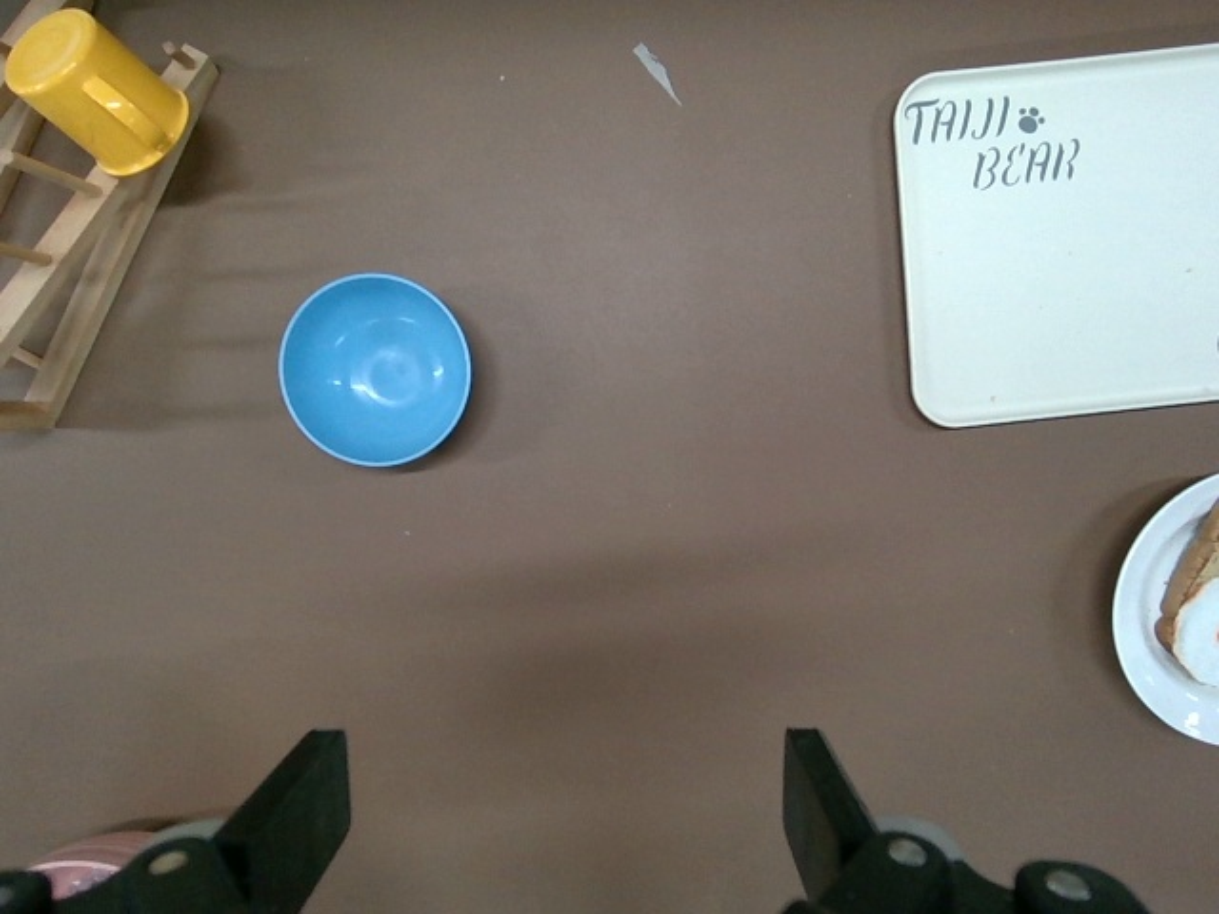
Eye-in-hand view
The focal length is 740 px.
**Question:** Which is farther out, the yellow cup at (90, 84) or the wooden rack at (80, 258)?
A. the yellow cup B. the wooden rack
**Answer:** B.

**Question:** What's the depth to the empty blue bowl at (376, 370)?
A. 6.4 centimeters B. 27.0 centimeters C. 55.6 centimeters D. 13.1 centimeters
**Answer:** C.

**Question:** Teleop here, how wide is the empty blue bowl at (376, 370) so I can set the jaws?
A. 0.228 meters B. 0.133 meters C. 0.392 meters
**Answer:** B.

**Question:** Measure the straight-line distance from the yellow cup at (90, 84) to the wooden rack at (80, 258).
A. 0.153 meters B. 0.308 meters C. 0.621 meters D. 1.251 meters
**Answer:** A.

